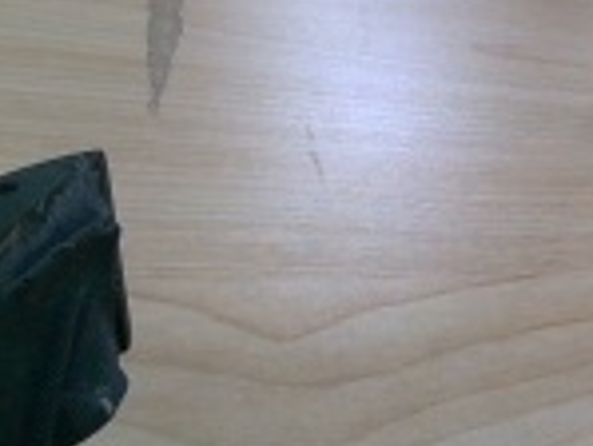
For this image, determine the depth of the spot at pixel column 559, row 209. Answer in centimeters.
20 cm
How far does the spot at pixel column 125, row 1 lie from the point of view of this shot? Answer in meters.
0.24 m
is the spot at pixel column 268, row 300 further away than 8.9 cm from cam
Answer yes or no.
Yes
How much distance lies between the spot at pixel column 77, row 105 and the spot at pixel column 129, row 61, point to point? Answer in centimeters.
2 cm
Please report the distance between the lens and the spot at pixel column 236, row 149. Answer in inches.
8 in
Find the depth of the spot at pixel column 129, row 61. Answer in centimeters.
22 cm
